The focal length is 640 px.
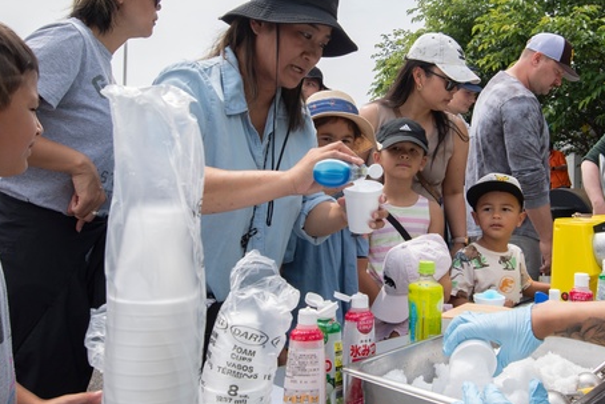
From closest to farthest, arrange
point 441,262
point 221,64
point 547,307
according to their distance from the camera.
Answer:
1. point 547,307
2. point 221,64
3. point 441,262

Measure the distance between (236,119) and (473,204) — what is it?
2034 millimetres

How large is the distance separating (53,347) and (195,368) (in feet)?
5.46

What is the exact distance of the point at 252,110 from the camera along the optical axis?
2438 millimetres

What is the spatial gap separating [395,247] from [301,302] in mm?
495

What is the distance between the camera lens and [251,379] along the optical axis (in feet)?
4.30

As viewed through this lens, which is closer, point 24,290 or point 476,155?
point 24,290

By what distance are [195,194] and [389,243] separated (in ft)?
7.57

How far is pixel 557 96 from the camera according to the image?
10751 millimetres

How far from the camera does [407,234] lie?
3369mm

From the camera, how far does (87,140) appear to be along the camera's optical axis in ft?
8.50

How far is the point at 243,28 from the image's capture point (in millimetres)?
2409

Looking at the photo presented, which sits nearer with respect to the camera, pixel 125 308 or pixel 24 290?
pixel 125 308

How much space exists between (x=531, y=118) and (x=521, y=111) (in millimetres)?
78

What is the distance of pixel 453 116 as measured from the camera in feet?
14.0

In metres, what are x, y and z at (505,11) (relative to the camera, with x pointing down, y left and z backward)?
(-3.51, -3.76, -11.34)

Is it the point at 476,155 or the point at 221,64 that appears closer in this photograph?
the point at 221,64

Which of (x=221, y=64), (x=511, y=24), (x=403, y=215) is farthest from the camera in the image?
(x=511, y=24)

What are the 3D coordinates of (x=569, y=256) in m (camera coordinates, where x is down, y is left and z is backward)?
(0.24, -1.20, -2.80)

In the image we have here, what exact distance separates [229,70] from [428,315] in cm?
111

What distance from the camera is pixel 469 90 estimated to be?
4.07 m

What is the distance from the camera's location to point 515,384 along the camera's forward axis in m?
1.61

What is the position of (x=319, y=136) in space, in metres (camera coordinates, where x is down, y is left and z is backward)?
(-0.35, -0.10, -3.41)
